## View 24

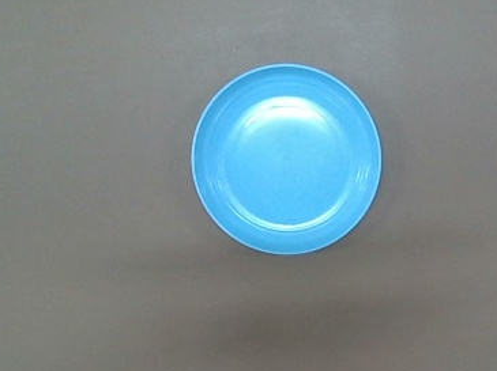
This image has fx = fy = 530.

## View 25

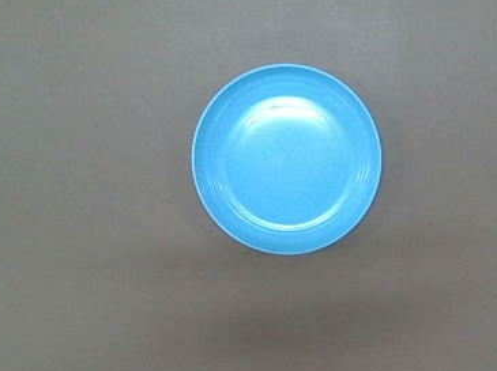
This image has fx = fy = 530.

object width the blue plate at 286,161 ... 19.9 cm.
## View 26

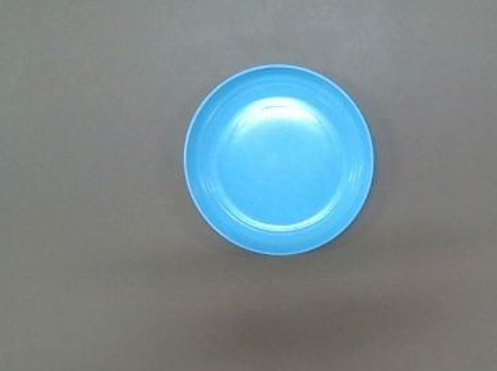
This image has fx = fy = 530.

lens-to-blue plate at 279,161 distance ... 56.6 cm.
